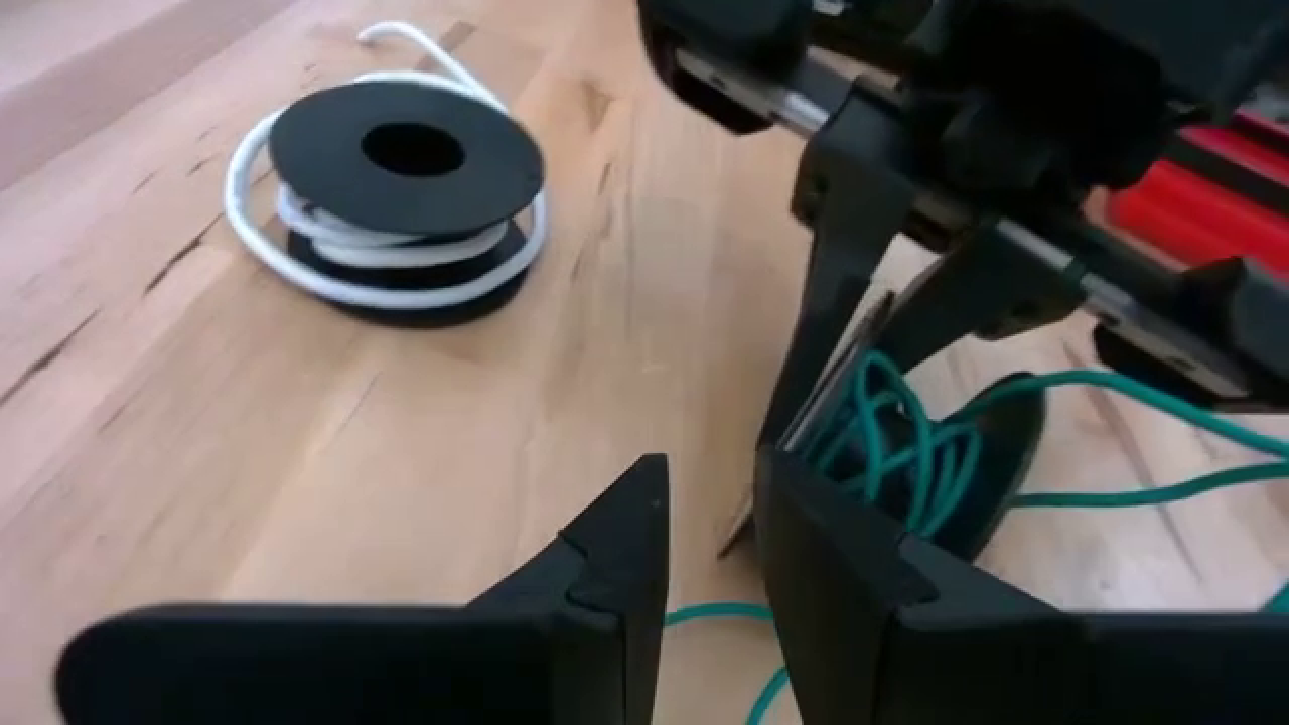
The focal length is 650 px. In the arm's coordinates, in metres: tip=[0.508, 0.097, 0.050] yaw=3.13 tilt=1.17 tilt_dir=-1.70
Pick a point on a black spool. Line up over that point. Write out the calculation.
Black spool: pixel (399, 154)
Spot straight below the gripper: (637, 611)
Gap right in the picture ≈ -0.079 m
Gap up in the picture ≈ 0.104 m
Picture right, in the arm's axes = (cos(yaw), sin(yaw)) = (cos(3.13), sin(3.13)) = (-1.000, 0.012)
Picture up, in the arm's axes = (-sin(yaw), cos(yaw)) = (-0.012, -1.000)
Move = gap right · picture right + gap up · picture up = -0.079 · (-1.000, 0.012) + 0.104 · (-0.012, -1.000) = (0.078, -0.105) m
New position = tip + move = (0.508, 0.097) + (0.078, -0.105) = (0.586, -0.008) m
Distance to move = √(0.078² + (-0.105)²) = 0.131 m
Lined up before the move (within 0.02 m)? 0.131 ≥ 0.02, so no
